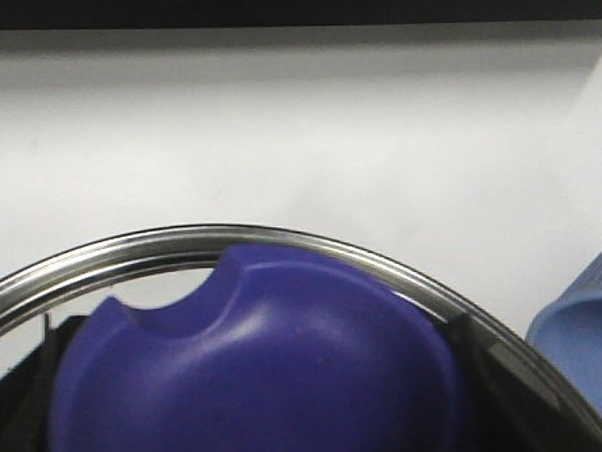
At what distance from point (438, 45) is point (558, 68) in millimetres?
93

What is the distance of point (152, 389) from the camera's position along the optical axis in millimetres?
99

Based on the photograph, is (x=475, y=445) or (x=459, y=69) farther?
(x=459, y=69)

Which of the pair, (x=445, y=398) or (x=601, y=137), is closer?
(x=445, y=398)

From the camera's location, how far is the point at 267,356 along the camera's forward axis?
0.107 meters

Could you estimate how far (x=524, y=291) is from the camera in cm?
52.9

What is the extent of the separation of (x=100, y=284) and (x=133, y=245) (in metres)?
0.013

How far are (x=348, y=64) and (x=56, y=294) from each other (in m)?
0.268

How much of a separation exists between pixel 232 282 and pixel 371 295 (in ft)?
0.075

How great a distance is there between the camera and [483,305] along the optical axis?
52.0 cm

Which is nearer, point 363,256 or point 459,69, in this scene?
point 363,256

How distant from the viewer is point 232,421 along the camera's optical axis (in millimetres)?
102

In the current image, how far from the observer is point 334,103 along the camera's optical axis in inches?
15.94

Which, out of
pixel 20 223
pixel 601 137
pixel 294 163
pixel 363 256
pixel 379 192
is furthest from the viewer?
pixel 601 137

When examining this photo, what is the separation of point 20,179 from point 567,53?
0.351 metres

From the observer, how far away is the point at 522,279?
1.717 ft

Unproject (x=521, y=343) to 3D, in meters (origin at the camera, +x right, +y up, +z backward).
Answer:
(0.064, -0.034, -0.203)

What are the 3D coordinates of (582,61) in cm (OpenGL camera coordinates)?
(18.7, 11.0, -45.1)

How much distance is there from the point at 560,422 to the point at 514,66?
38.7 cm

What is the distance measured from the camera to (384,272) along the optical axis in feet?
0.678

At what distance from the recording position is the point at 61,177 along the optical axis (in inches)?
14.47

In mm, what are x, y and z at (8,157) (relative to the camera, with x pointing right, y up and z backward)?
(-158, 37, -353)

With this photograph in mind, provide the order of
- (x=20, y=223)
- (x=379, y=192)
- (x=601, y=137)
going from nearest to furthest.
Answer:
(x=20, y=223) < (x=379, y=192) < (x=601, y=137)
